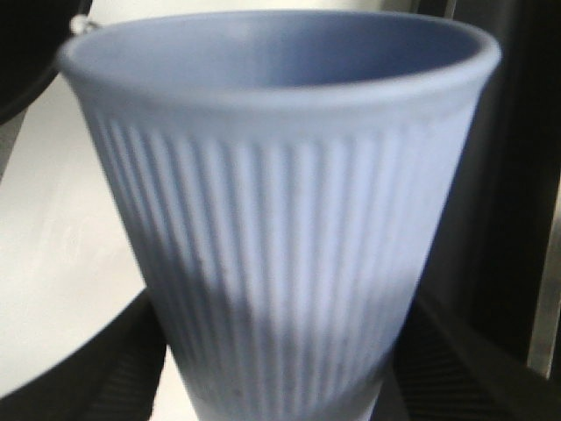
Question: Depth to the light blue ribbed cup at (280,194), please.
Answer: 5.8 centimeters.

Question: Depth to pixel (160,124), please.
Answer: 5.4 centimeters.

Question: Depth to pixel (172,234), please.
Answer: 6.8 centimeters.

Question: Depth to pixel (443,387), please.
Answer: 6.9 centimeters.

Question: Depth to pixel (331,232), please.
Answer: 6.3 centimeters.

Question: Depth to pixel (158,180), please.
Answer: 6.1 centimeters.

